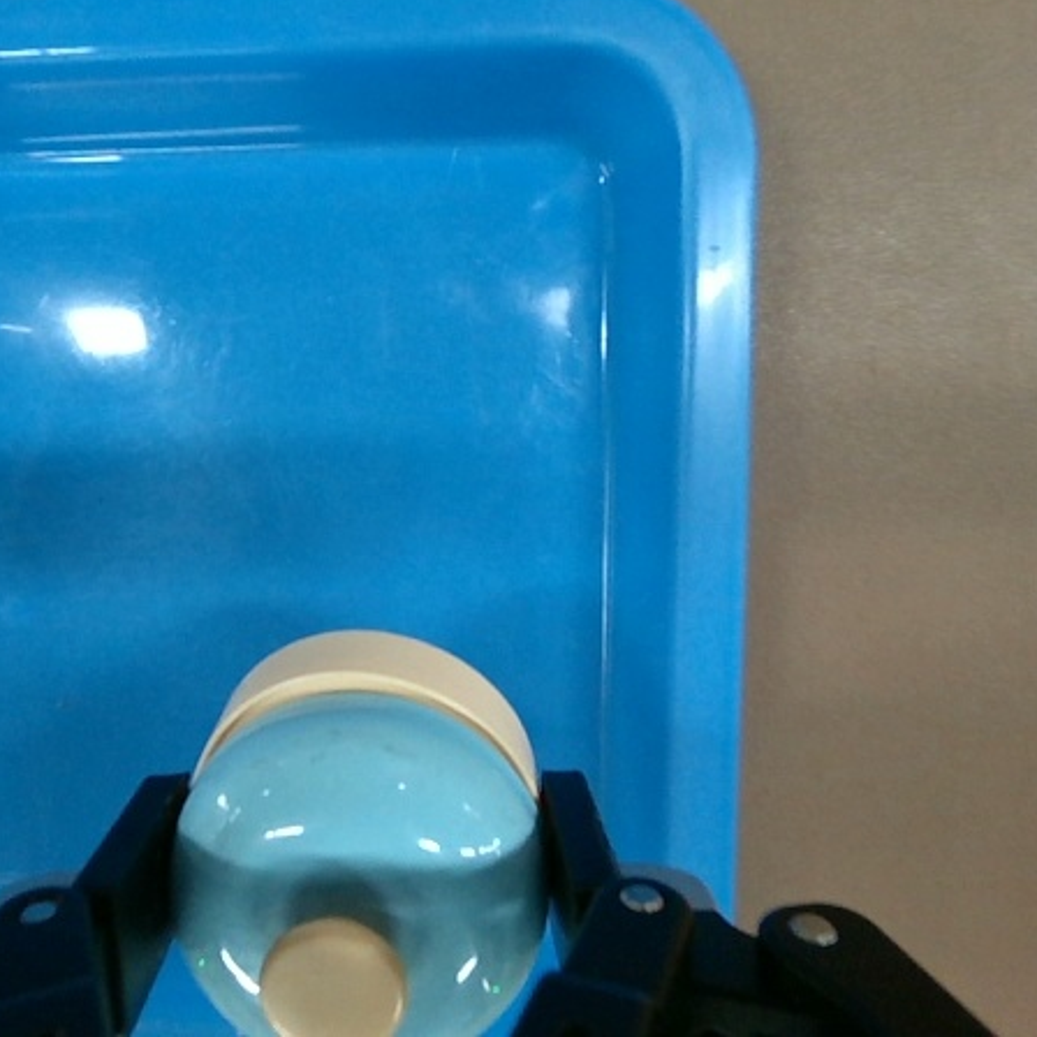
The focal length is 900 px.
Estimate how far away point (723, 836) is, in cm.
18.2
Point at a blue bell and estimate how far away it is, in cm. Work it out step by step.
Location: (359, 795)
Opposite edges: (177, 833), (540, 833)
Span in the image = 540 − 177 = 363 px
Real span ≈ 5.3 cm
Depth = focal length × real span / span in the image = 900 × 5.3 / 363 = 13.1 cm
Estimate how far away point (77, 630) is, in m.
0.218
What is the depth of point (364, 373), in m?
0.206
